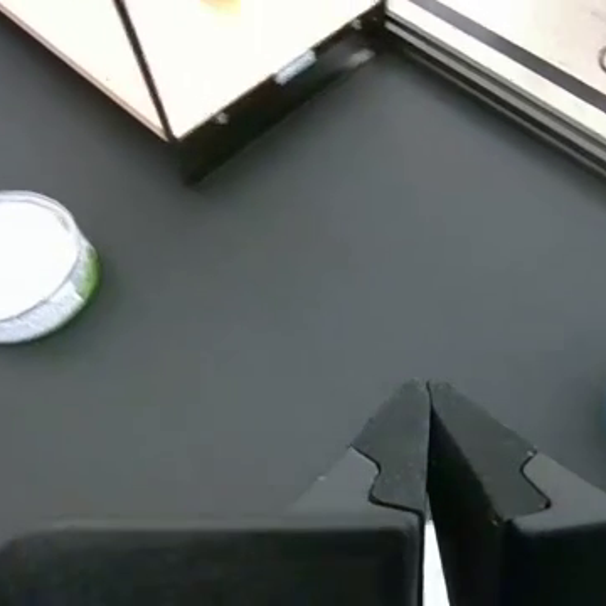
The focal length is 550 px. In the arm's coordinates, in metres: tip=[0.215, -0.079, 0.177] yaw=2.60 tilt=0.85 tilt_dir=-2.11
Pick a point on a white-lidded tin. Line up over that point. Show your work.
White-lidded tin: pixel (2, 270)
Where the gripper would land: (400, 517)
Error right in the picture ≈ -0.216 m
Error up in the picture ≈ 0.121 m
Picture right, in the arm's axes = (cos(yaw), sin(yaw)) = (cos(2.60), sin(2.60)) = (-0.857, 0.516)
Picture up, in the arm's axes = (-sin(yaw), cos(yaw)) = (-0.516, -0.857)
Move = error right × picture right + error up × picture up = -0.216 × (-0.857, 0.516) + 0.121 × (-0.516, -0.857) = (0.123, -0.215) m
New position = tip + move = (0.215, -0.079) + (0.123, -0.215) = (0.338, -0.294) m
Distance to move = √(0.123² + (-0.215)²) = 0.248 m
Lined up to begin with (within 0.02 m)? 0.248 ≥ 0.02, so no
